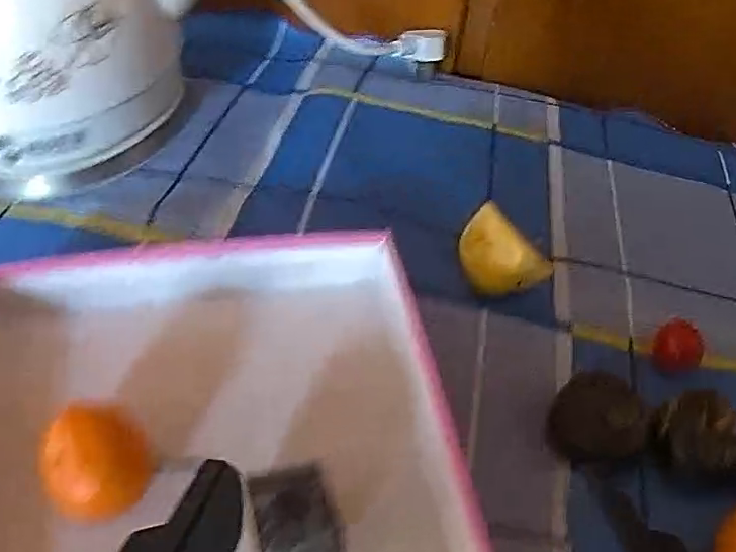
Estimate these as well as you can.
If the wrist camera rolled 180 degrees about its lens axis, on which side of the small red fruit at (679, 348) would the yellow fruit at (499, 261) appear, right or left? right
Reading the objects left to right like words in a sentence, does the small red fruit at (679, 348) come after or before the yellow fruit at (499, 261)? after
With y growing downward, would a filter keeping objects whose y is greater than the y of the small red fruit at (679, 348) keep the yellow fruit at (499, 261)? no
